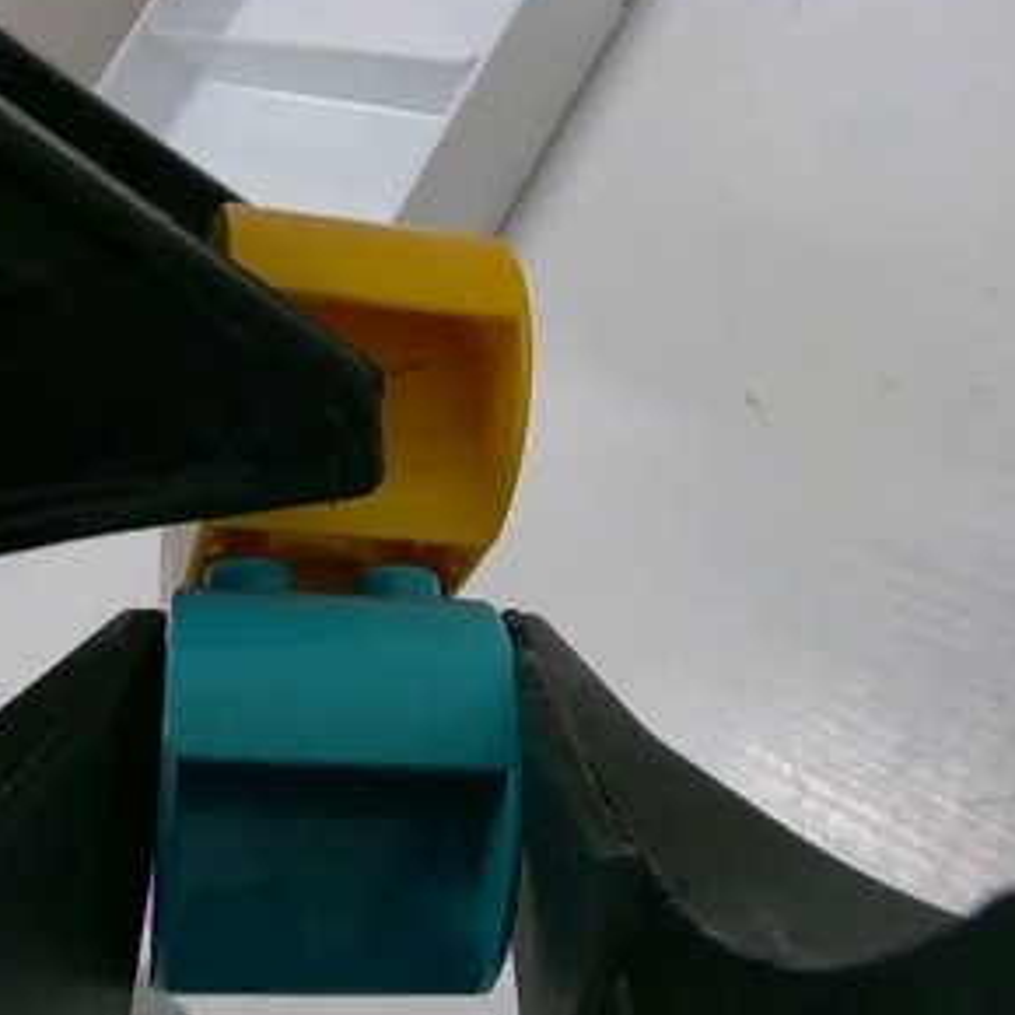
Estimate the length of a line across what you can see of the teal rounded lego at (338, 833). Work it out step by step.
Actual span ≈ 3.6 cm
Endpoints: (331, 992), (350, 597)
Apparent span = sqrt((350 - 331)^2 + (992 - 597)^2) = 395 px
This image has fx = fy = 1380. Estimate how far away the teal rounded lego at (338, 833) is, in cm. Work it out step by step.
Distance = focal length * actual span / apparent span = 1380 * 3.6 / 395 = 12.6 cm
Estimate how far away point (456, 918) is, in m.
0.123
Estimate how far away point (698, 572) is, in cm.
37.0
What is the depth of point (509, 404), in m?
0.149
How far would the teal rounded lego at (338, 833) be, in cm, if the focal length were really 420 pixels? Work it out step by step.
Distance = focal length * actual span / apparent span = 420 * 3.6 / 395 = 3.8 cm
